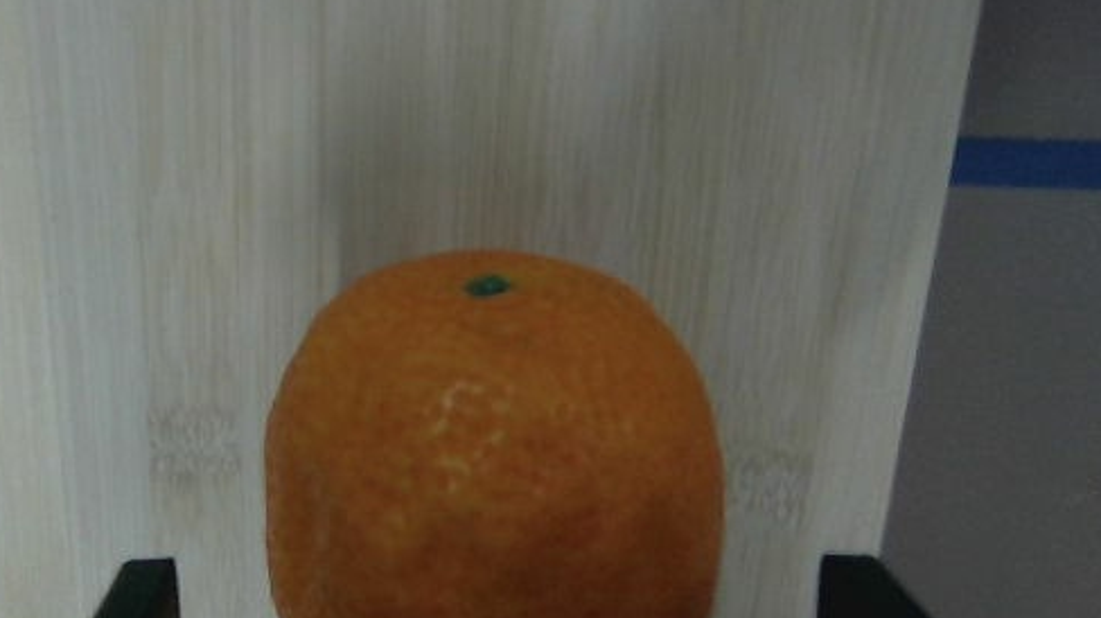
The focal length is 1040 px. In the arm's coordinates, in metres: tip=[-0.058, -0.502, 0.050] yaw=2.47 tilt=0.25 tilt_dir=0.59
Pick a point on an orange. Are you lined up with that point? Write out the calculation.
Orange: pixel (495, 463)
Where the gripper would land: (488, 583)
Offset right in the picture ≈ 0.000 m
Offset up in the picture ≈ 0.035 m
Picture right, in the arm's axes = (cos(yaw), sin(yaw)) = (cos(2.47), sin(2.47)) = (-0.783, 0.622)
Picture up, in the arm's axes = (-sin(yaw), cos(yaw)) = (-0.622, -0.783)
Move = offset right * picture right + offset up * picture up = 0.000 * (-0.783, 0.622) + 0.035 * (-0.622, -0.783) = (-0.022, -0.027) m
Goal = tip + move = (-0.058, -0.502) + (-0.022, -0.027) = (-0.080, -0.529) m
Length of the move = sqrt((-0.022)^2 + (-0.027)^2) = 0.035 m
Lined up (within 0.02 m)? 0.035 >= 0.02, so no
